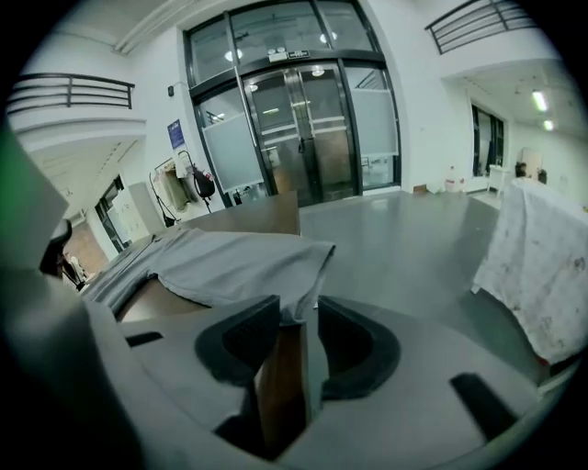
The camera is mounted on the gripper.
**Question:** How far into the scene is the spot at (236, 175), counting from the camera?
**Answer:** 2.31 metres

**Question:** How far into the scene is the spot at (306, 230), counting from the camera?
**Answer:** 1.81 metres

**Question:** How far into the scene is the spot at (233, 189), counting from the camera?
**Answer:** 2.44 metres

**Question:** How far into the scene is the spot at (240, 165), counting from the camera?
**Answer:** 2.23 metres

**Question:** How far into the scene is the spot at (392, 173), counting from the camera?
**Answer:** 2.32 metres

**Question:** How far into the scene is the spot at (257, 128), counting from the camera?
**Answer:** 1.91 metres

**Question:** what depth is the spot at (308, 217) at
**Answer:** 2.16 metres

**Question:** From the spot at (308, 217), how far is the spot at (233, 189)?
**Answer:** 1.50 metres

